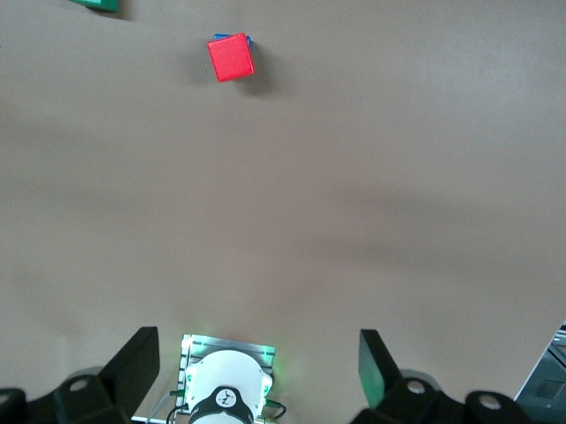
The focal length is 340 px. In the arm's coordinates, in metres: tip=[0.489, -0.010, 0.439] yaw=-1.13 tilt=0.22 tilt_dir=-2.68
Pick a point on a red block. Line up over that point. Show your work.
Red block: pixel (231, 55)
Spot straight below the gripper: (274, 161)
Error right in the image ≈ -0.052 m
Error up in the image ≈ 0.158 m
Image right, in the arm's axes = (cos(yaw), sin(yaw)) = (cos(-1.13), sin(-1.13)) = (0.427, -0.904)
Image up, in the arm's axes = (-sin(yaw), cos(yaw)) = (0.904, 0.427)
Move = error right × image right + error up × image up = -0.052 × (0.427, -0.904) + 0.158 × (0.904, 0.427) = (0.121, 0.114) m
New position = tip + move = (0.489, -0.010) + (0.121, 0.114) = (0.610, 0.104) m
Length of the move = √(0.121² + 0.114²) = 0.166 m
Lined up before the move (within 0.02 m)? 0.166 ≥ 0.02, so no
